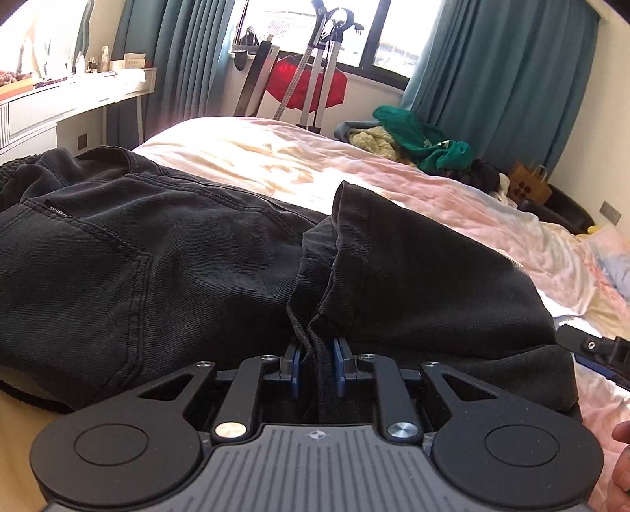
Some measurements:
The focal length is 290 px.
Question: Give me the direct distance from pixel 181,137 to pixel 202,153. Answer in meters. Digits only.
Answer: 0.104

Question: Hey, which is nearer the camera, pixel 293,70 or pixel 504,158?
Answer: pixel 293,70

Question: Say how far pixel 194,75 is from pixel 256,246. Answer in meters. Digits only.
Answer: 1.752

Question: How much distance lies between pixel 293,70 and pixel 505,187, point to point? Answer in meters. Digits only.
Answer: 1.259

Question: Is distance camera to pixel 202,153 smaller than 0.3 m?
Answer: No.

